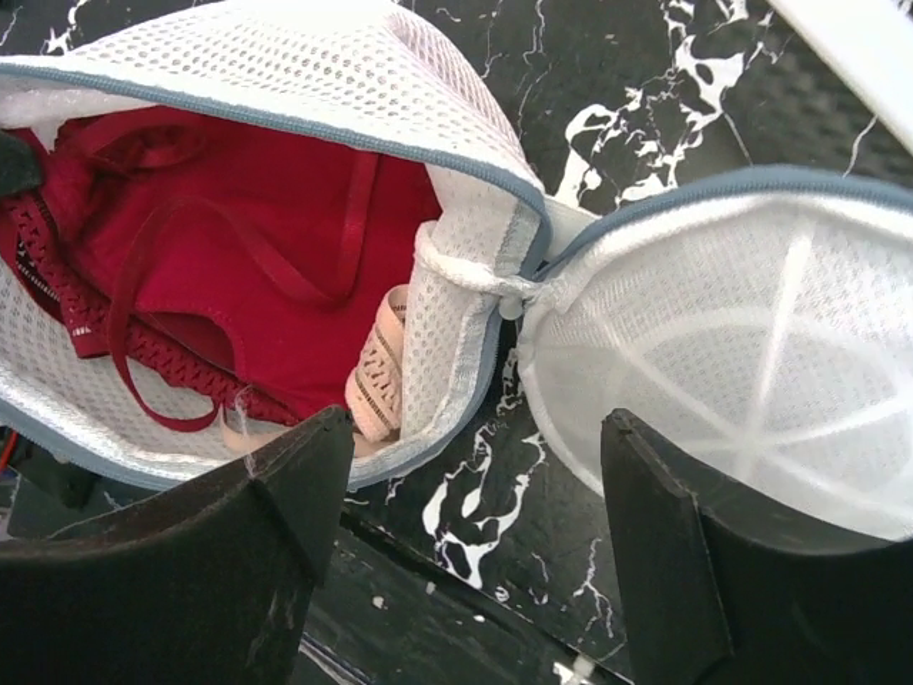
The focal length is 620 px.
To protect a centred gripper from the red bra @ (207, 241), on which side should a bumper pad go, left or right?

left

After a vertical flip (top swapped with bottom), which half of the image would the red bra @ (207, 241) be in, right or left?

left

